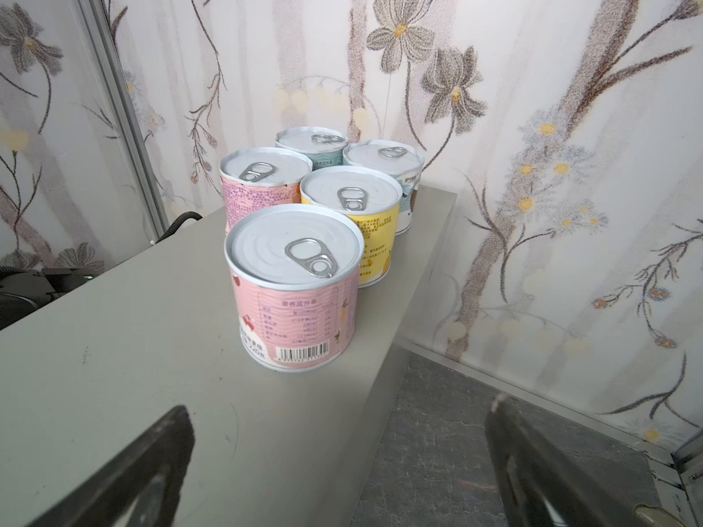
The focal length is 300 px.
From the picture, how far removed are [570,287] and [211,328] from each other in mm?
527

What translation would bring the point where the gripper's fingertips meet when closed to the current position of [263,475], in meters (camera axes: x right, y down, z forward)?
(-0.034, 0.040, 0.037)

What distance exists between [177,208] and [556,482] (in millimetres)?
892

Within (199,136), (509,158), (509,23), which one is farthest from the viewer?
(199,136)

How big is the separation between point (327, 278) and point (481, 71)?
1.286 ft

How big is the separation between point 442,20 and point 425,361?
53.0cm

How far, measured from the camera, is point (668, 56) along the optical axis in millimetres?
324

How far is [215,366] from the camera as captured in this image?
169 mm

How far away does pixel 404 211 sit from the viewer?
10.99 inches

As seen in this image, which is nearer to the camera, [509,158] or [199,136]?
[509,158]

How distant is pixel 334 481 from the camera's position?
140mm

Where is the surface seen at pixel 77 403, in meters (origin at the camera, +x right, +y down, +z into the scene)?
(-0.139, 0.066, 0.147)

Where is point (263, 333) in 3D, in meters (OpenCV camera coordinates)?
(-0.046, 0.034, 0.155)

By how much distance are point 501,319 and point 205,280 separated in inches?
20.43

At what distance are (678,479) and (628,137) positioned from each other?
522 millimetres

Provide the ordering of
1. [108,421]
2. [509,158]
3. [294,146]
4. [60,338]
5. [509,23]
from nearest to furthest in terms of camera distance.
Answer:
[108,421]
[60,338]
[294,146]
[509,23]
[509,158]

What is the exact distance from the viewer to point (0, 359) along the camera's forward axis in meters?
0.159

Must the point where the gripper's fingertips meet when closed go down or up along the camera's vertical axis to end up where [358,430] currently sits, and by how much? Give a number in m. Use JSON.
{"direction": "down", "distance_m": 0.037}

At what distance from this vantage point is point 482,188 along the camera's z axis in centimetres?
46.6

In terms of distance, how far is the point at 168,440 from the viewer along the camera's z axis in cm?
8.3

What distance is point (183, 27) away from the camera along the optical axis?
51.0cm

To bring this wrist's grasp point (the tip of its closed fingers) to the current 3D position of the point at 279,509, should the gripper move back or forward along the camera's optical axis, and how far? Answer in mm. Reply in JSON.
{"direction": "forward", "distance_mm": 28}

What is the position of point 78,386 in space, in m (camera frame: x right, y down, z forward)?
(-0.144, 0.061, 0.153)

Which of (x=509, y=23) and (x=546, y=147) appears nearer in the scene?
(x=509, y=23)

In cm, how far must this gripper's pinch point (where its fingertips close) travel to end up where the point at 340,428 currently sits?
6.2

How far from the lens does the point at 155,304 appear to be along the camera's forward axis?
0.199 meters
